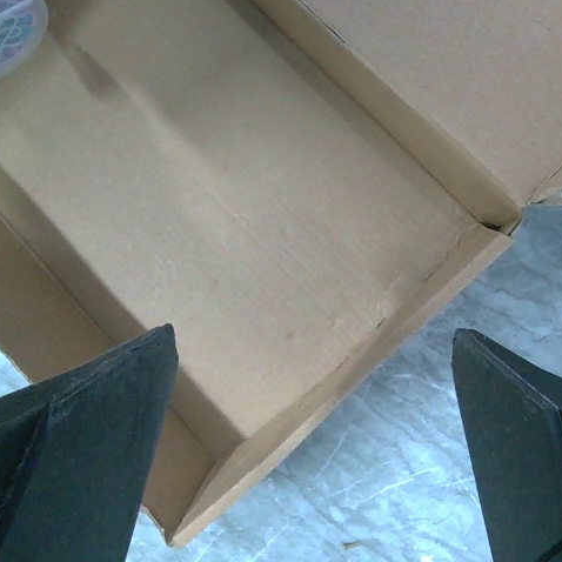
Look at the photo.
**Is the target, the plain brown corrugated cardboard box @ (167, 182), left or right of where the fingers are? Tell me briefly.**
Left, no doubt.

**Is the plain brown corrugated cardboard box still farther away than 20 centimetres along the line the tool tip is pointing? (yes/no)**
no

